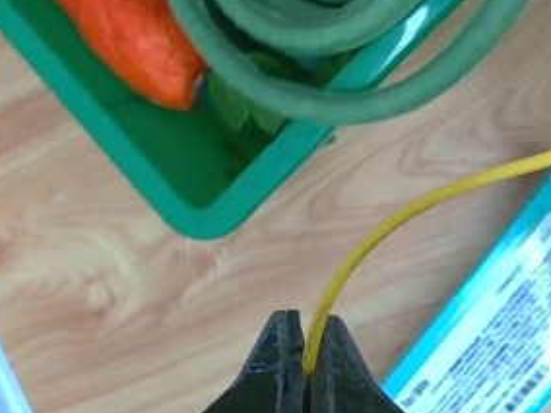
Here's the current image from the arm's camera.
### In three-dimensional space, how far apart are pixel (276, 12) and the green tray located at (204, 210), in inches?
Around 2.8 inches.

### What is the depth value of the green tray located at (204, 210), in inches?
About 11.3 inches.

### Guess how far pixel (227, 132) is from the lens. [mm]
It's roughly 328 millimeters from the lens.

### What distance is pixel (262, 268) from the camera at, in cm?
Pixel (262, 268) sits about 35.4 centimeters away.

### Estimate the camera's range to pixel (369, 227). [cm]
I'd say 33.3 centimeters.

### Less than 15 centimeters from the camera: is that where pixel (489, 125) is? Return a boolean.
false

